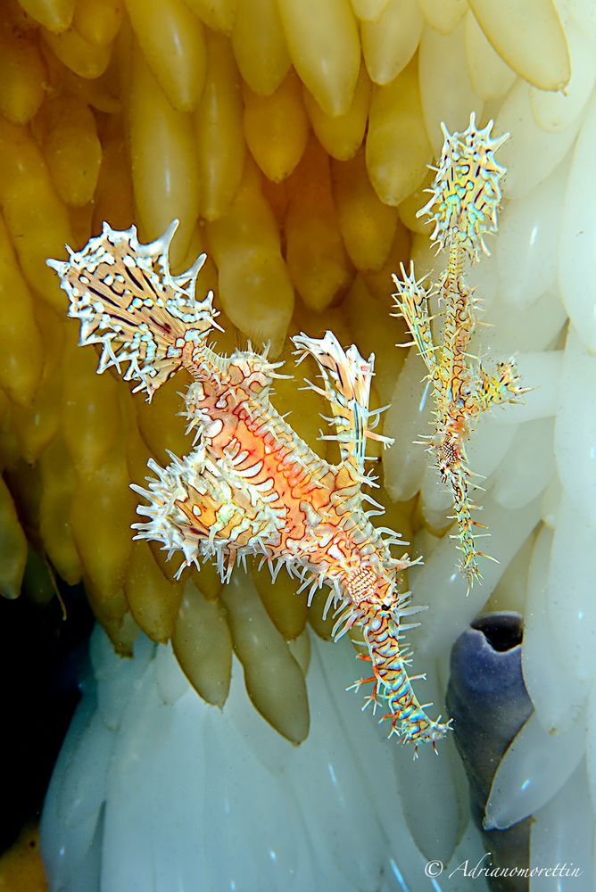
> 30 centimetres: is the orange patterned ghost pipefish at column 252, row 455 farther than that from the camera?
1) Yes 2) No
2
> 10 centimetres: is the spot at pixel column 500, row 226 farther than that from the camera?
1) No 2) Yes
2
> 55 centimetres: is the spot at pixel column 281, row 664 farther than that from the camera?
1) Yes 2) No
2
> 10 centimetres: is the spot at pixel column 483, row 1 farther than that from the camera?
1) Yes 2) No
1
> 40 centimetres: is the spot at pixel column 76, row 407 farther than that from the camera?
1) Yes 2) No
2
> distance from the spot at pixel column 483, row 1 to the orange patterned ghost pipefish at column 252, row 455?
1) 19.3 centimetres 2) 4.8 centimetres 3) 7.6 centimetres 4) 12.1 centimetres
3
